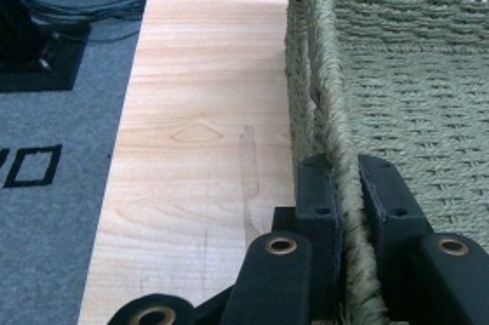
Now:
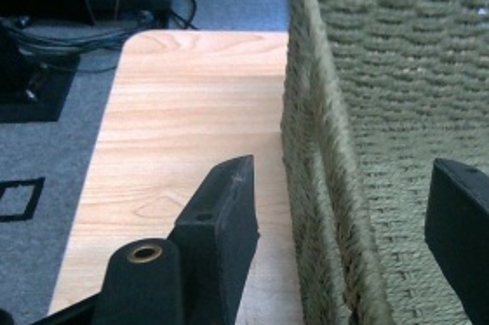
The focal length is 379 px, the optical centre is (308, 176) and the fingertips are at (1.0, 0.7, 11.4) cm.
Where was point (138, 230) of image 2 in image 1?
[176, 153]
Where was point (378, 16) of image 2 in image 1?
out of view
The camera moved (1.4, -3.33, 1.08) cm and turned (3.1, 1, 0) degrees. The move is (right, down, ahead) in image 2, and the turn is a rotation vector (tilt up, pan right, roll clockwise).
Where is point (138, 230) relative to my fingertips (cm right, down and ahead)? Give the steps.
Match in image 1: (176, 153)
Lens distortion: small
Corrected for the turn = (176, 153) rotated by (-3.1, -1, 0) degrees = (169, 173)
Parallax in y = 173 − 230 = -57 px
Pixels from centre = 173 − 176 = -3 px
Depth = (focal length × move down − pixels from centre × move ahead) / parallax = (379 × (-3.33) − (-3) × 1.08) / (-57) = (-1262.07 − (-3.24)) / (-57) = -1258.83 / (-57) = 22.1 cm
Right of the camera = (x − centre x) × depth / focal length = (138 − 308) × 22.1 / 379 = -9.9 cm
Down from the camera = (y − centre y) × depth / focal length = (230 − 176) × 22.1 / 379 = 3.1 cm
From the fingertips = (right, down, depth) − fingertips = (-9.9, 3.1, 22.1) − (1.0, 0.7, 11.4) = (-10.9, 2.4, 10.7) cm
Would the fingertips close on that exact spot? no
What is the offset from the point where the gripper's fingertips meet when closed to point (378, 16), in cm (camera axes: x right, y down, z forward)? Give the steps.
Match in image 1: out of view, so can't triangulate
Depth by eye ≈ 23.2 cm
Right of the camera = (x − centre x) × depth / focal length = (378 − 308) × 23.2 / 379 = 4.3 cm
Down from the camera = (y − centre y) × depth / focal length = (16 − 176) × 23.2 / 379 = -9.8 cm
From the fingertips = (right, down, depth) − fingertips = (4.3, -9.8, 23.2) − (1.0, 0.7, 11.4) = (3.3, -10.5, 11.8) cm
Would the fingertips close on that exact spot? no
